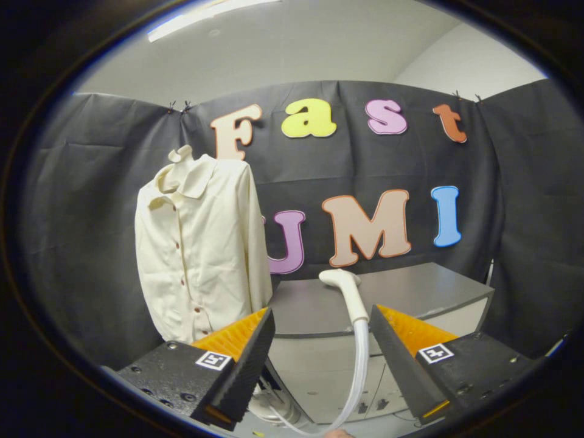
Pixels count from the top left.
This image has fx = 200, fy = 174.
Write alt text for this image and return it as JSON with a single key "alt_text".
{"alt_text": "Wide-angle view from a two-jawed gripper facing a hanging shirt and a handheld steamer on a cabinet, with colorful letters on a dark curtain behind."}

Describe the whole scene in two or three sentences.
A fisheye view looks out between two black gripper jaws with orange inner surfaces, each carrying a black-and-white square marker. Ahead, a cream button-up shirt hangs upright beside a grey-topped cabinet, where a white handheld steamer rests with its pale hose hanging down the front. Behind them, black fabric is decorated with large colorful letters spelling "Fast UMI".

what is distance of the spot at x=273, y=163 to the camera
In millimeters, please. No need to be exact.
751 mm

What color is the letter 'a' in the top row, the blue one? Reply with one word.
Yellow

Say how much deeper the spot at x=316, y=264 sits than the cream shirt at pixel x=200, y=243. In millimeters, please. No need to be exact.
322 mm

how far away is the spot at x=404, y=306 from the camera in this shot
In millimeters, please. No need to be exact.
285 mm

